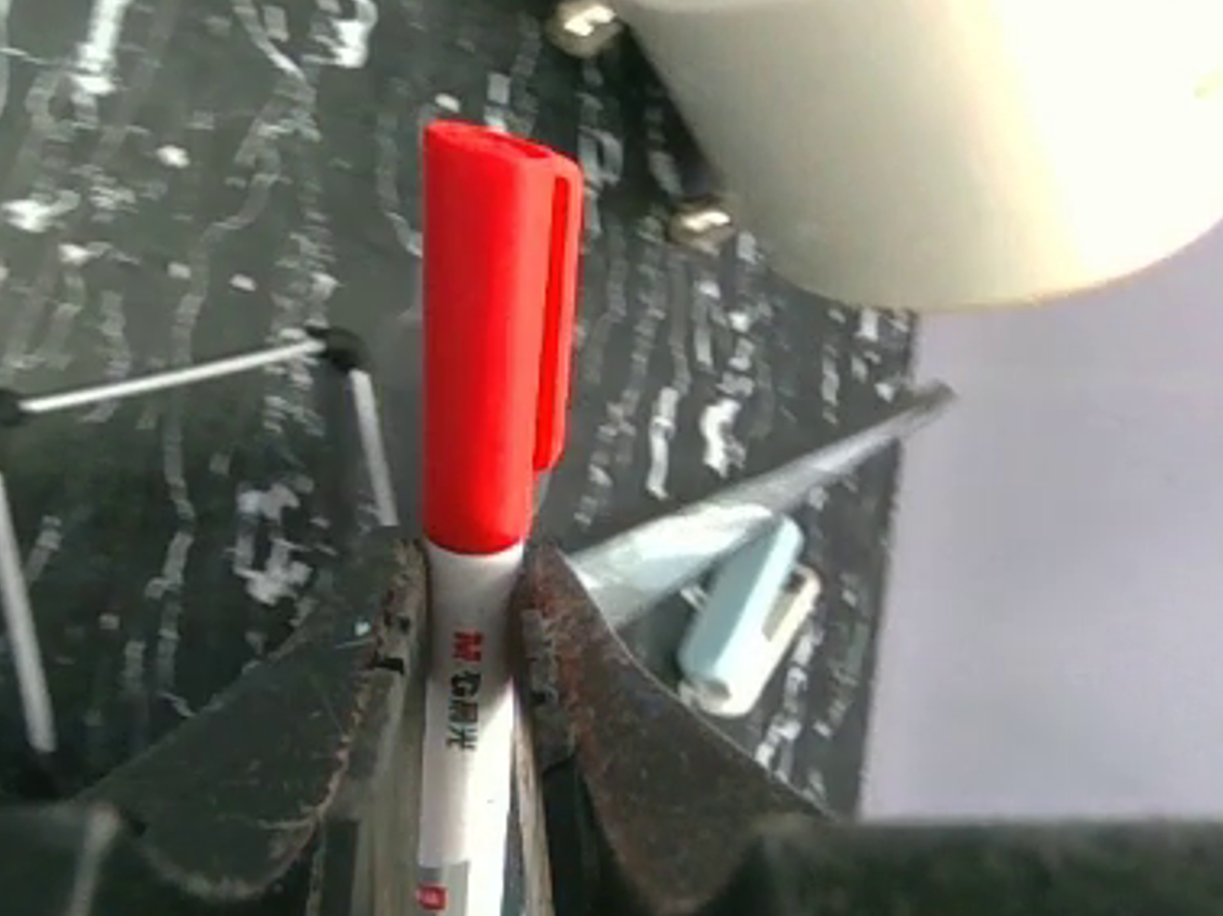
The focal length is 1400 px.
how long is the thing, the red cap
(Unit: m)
~0.040 meters.
